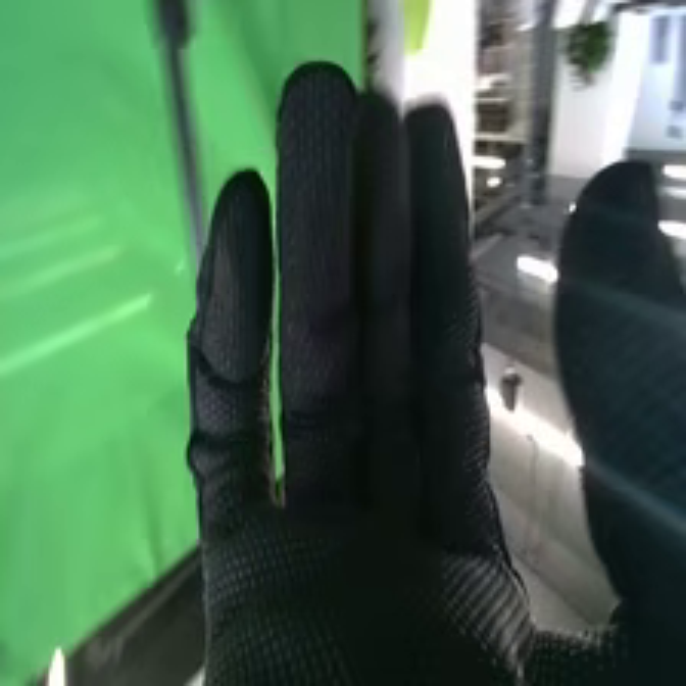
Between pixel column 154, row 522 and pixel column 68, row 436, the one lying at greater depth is pixel column 154, row 522.
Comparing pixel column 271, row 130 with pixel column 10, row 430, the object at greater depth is pixel column 271, row 130.
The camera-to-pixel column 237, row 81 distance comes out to 106.9 cm.
